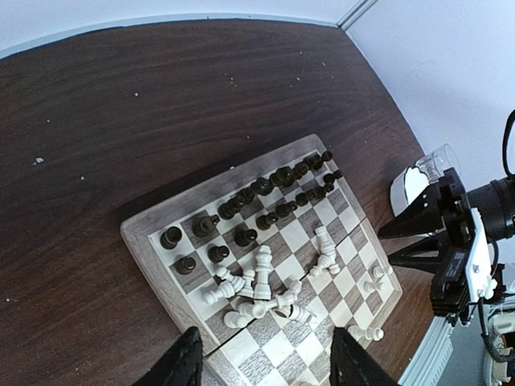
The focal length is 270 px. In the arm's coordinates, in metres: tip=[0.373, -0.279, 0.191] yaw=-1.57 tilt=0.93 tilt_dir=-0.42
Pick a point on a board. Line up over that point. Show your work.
Board: pixel (285, 351)
Going straight down, the gripper lands at: (184, 319)
Error right in the image: about 0.107 m
Error up in the image: about -0.034 m
Image right, in the arm's axes = (cos(yaw), sin(yaw)) = (cos(-1.57), sin(-1.57)) = (0.001, -1.000)
Image up, in the arm's axes = (-sin(yaw), cos(yaw)) = (1.000, 0.001)
Move = error right * image right + error up * image up = 0.107 * (0.001, -1.000) + (-0.034) * (1.000, 0.001) = (-0.034, -0.107) m
Target = tip + move = (0.373, -0.279) + (-0.034, -0.107) = (0.339, -0.386) m
Distance to move = sqrt((-0.034)^2 + (-0.107)^2) = 0.112 m
Already lined up (within 0.02 m)? 0.112 >= 0.02, so no
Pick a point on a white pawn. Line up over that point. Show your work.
White pawn: pixel (226, 291)
Going straight down, the gripper lands at: (184, 319)
Error right in the image: about 0.034 m
Error up in the image: about 0.028 m
Image right, in the arm's axes = (cos(yaw), sin(yaw)) = (cos(-1.57), sin(-1.57)) = (0.001, -1.000)
Image up, in the arm's axes = (-sin(yaw), cos(yaw)) = (1.000, 0.001)
Move = error right * image right + error up * image up = 0.034 * (0.001, -1.000) + 0.028 * (1.000, 0.001) = (0.028, -0.034) m
Target = tip + move = (0.373, -0.279) + (0.028, -0.034) = (0.401, -0.313) m
Distance to move = sqrt(0.028^2 + (-0.034)^2) = 0.044 m
Already lined up (within 0.02 m)? 0.044 >= 0.02, so no
